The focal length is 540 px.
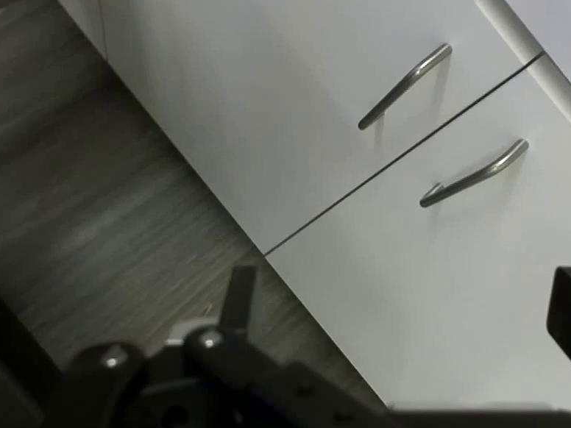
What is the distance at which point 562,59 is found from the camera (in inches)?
12.43

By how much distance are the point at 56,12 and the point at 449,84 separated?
38.68 inches

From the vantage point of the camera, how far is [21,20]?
109.6cm

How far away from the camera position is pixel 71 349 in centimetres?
103.3

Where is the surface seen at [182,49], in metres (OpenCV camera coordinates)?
(-0.135, -0.216, 0.720)

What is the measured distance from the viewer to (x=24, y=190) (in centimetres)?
105.4

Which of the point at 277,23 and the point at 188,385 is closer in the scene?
the point at 188,385

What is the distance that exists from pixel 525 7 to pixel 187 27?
0.455 meters

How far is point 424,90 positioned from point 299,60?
158mm

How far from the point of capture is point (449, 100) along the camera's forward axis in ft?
1.314

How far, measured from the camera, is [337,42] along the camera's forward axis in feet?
1.530

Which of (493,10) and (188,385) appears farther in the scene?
(493,10)

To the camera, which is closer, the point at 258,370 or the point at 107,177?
the point at 258,370

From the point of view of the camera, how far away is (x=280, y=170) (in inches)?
27.67

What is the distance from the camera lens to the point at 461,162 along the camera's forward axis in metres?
0.433

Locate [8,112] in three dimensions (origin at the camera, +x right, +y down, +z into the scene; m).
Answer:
(-0.535, -0.197, 1.067)

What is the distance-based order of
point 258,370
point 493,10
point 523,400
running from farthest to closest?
point 523,400
point 493,10
point 258,370

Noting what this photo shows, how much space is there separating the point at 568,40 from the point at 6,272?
1.010 meters

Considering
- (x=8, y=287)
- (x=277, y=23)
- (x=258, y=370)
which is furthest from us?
(x=8, y=287)

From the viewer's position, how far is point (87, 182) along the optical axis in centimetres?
109.1

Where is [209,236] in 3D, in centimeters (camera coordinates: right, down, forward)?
(-16.0, 4.8, 114.4)

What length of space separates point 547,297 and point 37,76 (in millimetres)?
1016

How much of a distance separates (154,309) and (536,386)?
29.25 inches
